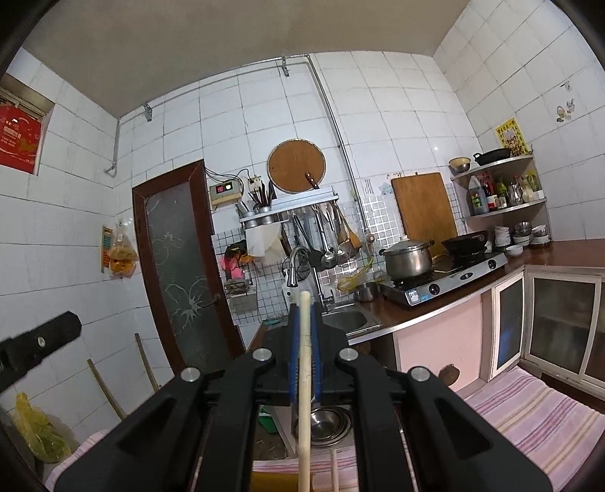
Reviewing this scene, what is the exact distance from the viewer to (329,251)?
1.31m

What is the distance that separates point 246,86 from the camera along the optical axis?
1.45 metres

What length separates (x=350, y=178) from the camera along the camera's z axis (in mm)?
1439

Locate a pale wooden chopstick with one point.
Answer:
[303,378]

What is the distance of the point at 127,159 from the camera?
1.42 m

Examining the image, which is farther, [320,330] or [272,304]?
[272,304]

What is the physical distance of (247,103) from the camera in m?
1.45

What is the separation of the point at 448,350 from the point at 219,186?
1.62 m

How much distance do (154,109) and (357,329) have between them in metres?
2.21

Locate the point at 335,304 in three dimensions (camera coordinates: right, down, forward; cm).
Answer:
(18.5, 32.6, 132.1)

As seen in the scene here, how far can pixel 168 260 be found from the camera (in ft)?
4.70

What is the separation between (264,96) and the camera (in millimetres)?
1451

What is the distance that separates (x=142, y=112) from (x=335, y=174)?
177.7cm

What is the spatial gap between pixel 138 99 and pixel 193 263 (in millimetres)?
1521

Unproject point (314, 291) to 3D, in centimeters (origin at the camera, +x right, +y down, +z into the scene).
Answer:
(6.3, 24.8, 135.0)

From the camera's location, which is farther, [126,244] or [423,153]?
[423,153]

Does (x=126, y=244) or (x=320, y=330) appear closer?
(x=320, y=330)

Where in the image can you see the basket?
(280,482)

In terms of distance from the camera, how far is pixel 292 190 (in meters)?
1.42
